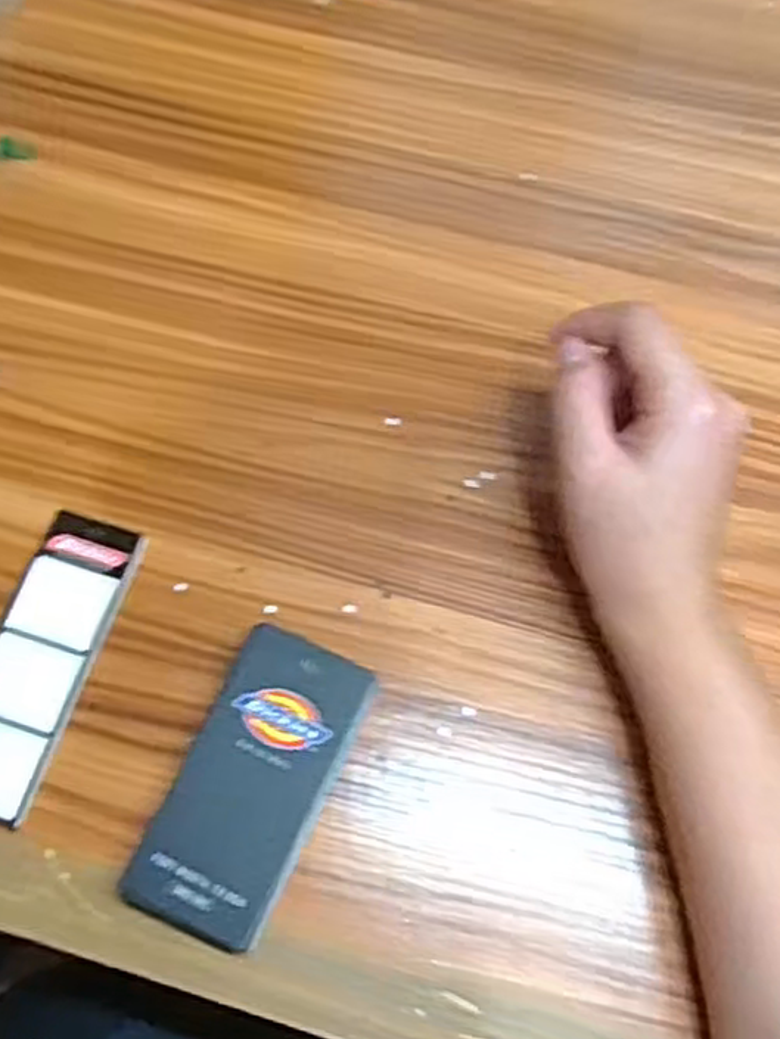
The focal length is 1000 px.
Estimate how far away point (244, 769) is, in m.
0.357
